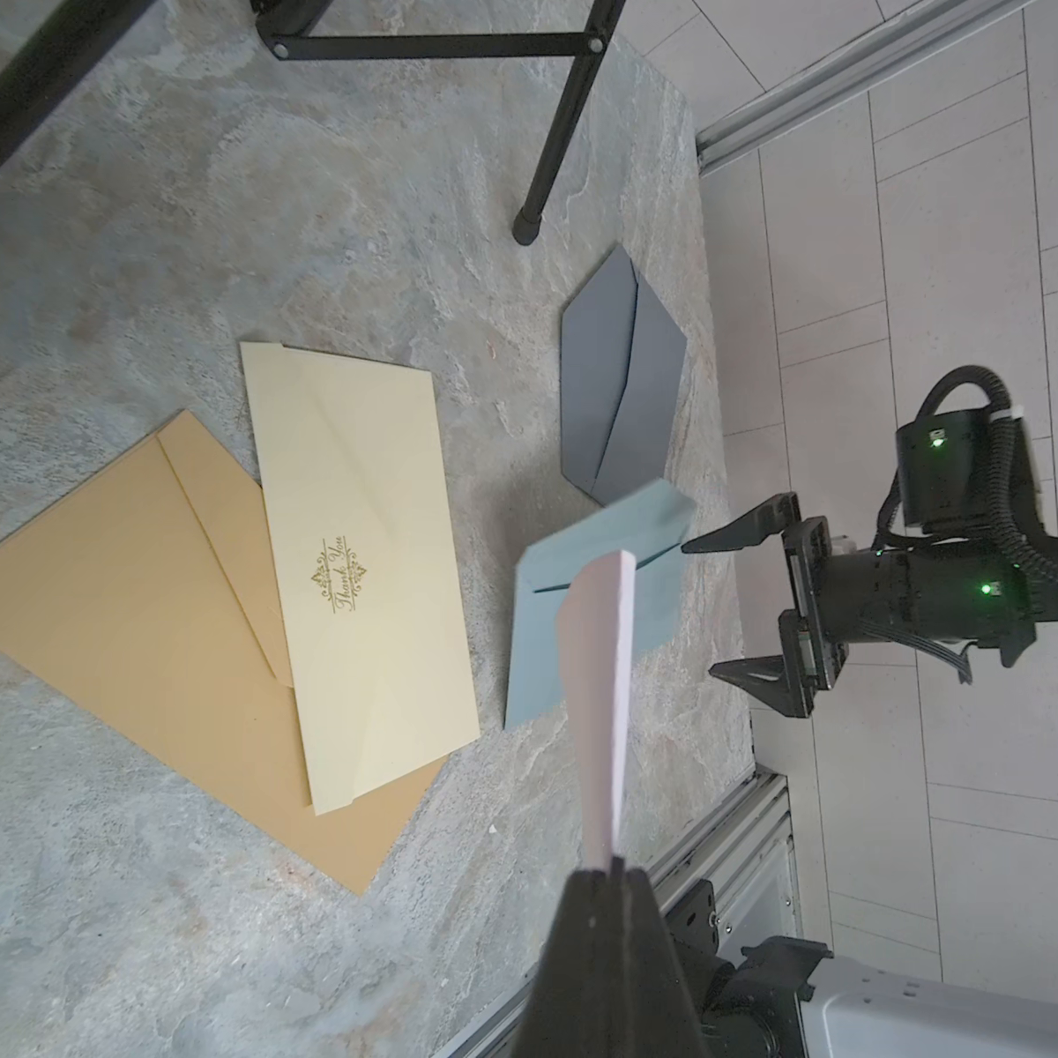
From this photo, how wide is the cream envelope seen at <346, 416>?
roughly 0.10 m
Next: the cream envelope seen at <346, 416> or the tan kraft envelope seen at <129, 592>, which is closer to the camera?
the tan kraft envelope
